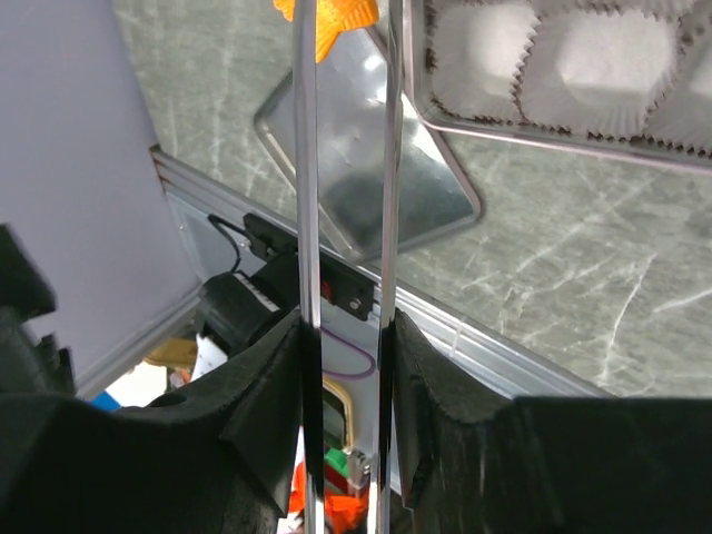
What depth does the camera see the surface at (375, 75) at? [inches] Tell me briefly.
Measured from the camera, the surface at (375, 75) is 12.8 in away.

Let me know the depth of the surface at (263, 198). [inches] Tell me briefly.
The estimated depth of the surface at (263, 198) from the camera is 20.6 in.

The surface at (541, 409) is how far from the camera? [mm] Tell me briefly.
In camera coordinates, the surface at (541, 409) has a depth of 33 mm.

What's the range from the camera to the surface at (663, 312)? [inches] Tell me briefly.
Along the camera's viewing axis, the surface at (663, 312) is 11.7 in out.

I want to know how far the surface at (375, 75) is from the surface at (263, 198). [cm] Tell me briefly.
The distance from the surface at (375, 75) to the surface at (263, 198) is 24.5 cm.

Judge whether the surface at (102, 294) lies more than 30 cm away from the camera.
Yes.

